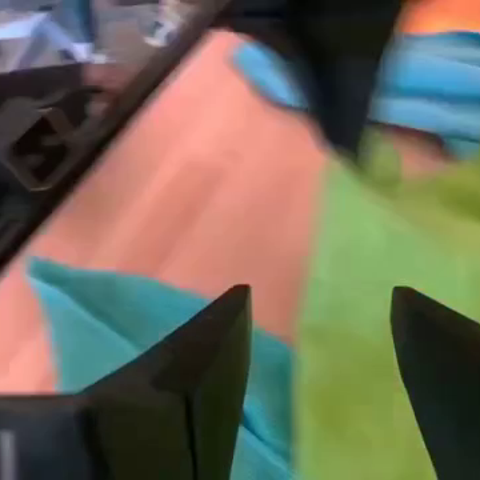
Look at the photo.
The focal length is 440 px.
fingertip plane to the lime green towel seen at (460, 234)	0.156 metres.
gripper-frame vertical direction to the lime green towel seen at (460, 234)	Down.
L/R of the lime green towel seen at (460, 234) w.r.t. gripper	Right.
